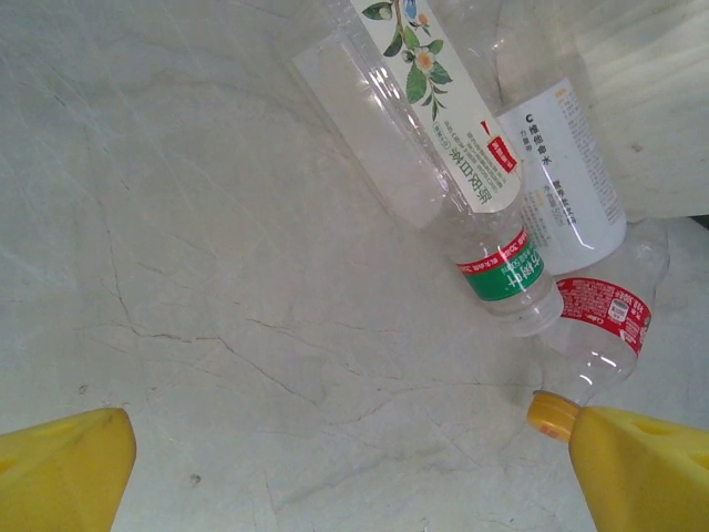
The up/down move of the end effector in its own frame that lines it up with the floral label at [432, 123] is 4.5 cm up.
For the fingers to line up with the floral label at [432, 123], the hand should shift 3.7 cm right.
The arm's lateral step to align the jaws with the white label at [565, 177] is 11.6 cm right.
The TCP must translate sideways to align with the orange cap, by 11.8 cm right.
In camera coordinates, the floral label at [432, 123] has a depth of 19.1 cm.
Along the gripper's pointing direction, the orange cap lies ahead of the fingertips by 11.9 cm.
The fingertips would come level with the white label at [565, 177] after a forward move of 16.1 cm.
